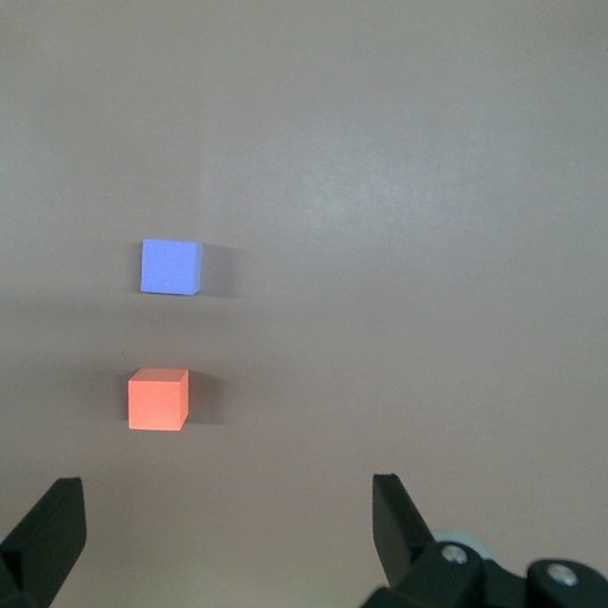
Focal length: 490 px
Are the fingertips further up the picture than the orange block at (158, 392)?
No.
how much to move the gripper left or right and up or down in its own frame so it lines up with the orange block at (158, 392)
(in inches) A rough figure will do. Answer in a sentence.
Go 4 in left and 4 in down.
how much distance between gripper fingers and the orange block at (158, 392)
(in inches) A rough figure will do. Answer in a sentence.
That's about 17 in.
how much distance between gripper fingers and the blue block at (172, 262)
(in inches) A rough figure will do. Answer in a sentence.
That's about 16 in.
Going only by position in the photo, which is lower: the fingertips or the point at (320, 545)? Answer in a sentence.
The point at (320, 545) is lower in the photo.
